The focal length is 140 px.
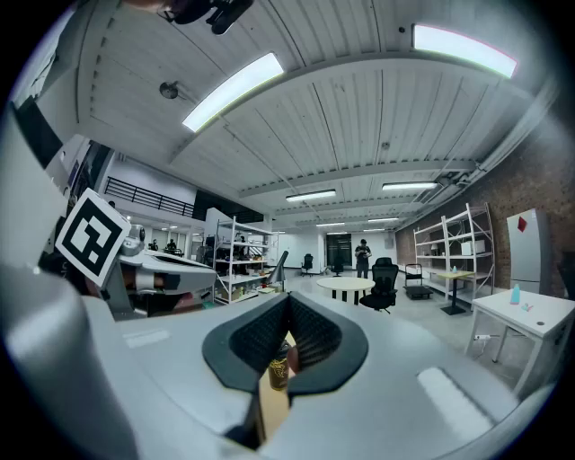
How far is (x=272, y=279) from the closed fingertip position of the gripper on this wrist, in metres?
0.87

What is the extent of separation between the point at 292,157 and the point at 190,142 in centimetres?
158.8

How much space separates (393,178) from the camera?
8.049 feet

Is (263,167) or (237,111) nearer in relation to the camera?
(237,111)

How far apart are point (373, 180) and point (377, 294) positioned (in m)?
2.31

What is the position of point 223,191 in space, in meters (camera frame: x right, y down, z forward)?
(-1.599, -0.866, 2.958)

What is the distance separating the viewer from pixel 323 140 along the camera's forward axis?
1.73m

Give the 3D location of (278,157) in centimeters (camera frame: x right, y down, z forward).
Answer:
(-19.8, -119.7, 213.4)

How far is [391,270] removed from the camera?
1899 millimetres

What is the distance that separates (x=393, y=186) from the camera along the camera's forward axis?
2142 mm

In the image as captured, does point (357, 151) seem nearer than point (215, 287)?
Yes

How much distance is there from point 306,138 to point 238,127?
945 millimetres

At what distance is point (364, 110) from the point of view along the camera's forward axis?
3.822 ft

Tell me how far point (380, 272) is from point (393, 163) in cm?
199.0

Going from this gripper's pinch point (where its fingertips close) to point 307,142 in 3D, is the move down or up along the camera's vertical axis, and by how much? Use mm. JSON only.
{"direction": "up", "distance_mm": 1312}

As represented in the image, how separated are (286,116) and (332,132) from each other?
2.187ft

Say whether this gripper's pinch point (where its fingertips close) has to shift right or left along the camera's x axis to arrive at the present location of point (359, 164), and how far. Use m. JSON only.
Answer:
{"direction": "right", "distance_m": 1.278}

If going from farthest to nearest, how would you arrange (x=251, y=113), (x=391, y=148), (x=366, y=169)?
(x=366, y=169), (x=391, y=148), (x=251, y=113)

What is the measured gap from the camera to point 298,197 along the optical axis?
2924 millimetres

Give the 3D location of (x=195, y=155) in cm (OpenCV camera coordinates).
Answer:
(-161.2, -122.7, 185.1)

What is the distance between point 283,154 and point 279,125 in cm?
56.8

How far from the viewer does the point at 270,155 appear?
2.08 meters

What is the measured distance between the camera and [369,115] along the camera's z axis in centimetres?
120.9

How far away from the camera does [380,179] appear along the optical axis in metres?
2.56

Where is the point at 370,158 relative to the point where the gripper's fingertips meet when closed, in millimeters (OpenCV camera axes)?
(1386, -1256, 1878)

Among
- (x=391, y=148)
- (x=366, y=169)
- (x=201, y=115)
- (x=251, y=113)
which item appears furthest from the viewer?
(x=366, y=169)

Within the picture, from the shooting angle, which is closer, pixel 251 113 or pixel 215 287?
pixel 251 113
